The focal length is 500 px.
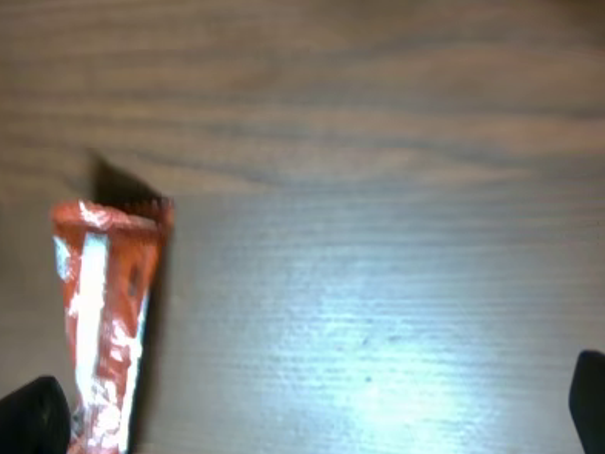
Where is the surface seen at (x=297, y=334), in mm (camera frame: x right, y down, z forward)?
(-2, 50, 234)

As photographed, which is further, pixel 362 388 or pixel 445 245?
pixel 362 388

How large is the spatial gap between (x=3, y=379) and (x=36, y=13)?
0.205 m

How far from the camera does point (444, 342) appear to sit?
0.218m

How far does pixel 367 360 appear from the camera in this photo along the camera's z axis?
22.9 cm

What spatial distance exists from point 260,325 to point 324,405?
50 millimetres

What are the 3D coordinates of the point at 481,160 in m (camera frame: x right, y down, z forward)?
(0.069, -0.026, 0.193)

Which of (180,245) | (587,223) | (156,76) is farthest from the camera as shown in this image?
(180,245)

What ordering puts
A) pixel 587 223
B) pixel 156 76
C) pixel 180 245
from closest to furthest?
pixel 587 223 → pixel 156 76 → pixel 180 245

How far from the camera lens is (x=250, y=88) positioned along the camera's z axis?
20.8 cm

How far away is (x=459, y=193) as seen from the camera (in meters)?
0.199

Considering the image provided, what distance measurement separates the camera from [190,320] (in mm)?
247

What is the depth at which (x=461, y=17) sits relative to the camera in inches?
7.14

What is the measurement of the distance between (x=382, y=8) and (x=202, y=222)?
119 millimetres

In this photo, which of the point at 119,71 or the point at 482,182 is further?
the point at 119,71

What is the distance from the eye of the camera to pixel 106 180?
0.776 feet

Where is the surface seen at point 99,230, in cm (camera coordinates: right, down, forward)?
(-8.9, 0.1, 21.8)

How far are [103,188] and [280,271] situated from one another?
9.4cm

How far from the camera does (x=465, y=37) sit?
183mm

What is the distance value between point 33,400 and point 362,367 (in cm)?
16.7

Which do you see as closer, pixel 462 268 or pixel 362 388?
pixel 462 268

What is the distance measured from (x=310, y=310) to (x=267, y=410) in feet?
0.203

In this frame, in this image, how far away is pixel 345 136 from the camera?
0.204 m
